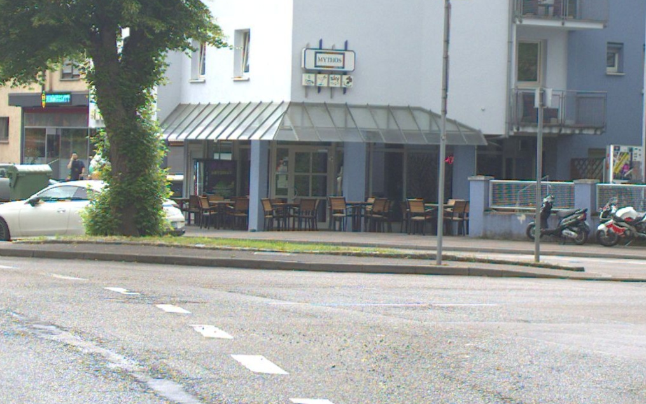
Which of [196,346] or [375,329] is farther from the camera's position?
[375,329]

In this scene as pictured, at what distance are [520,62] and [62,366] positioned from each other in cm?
4368

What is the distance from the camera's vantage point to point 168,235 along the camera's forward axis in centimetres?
3891

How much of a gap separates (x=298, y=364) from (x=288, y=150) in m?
45.3

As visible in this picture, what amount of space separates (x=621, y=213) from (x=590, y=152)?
12.3 meters

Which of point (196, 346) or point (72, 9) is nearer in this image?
point (196, 346)

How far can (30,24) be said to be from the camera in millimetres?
38703

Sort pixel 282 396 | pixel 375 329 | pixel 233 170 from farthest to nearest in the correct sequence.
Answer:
pixel 233 170
pixel 375 329
pixel 282 396

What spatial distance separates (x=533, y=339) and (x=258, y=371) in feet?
16.1

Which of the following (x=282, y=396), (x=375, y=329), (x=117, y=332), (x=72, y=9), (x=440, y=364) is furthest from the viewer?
(x=72, y=9)

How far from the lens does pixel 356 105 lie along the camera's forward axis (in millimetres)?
57107

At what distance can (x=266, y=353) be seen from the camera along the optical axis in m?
17.1

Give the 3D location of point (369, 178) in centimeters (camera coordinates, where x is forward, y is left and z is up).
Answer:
(5736, -122, 63)

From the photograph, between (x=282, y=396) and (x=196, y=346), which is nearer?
(x=282, y=396)

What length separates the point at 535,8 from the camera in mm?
58417

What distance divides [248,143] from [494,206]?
1304 cm

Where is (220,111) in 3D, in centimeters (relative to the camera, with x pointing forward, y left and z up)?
(6051, 285, 248)

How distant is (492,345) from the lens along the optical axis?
18874mm

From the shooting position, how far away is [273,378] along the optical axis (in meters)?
15.2

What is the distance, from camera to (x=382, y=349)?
59.0 ft

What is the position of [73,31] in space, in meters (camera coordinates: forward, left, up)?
(38.39, 4.41, 2.98)

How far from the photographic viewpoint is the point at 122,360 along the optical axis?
16416 mm

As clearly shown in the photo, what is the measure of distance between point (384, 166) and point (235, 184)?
275 inches
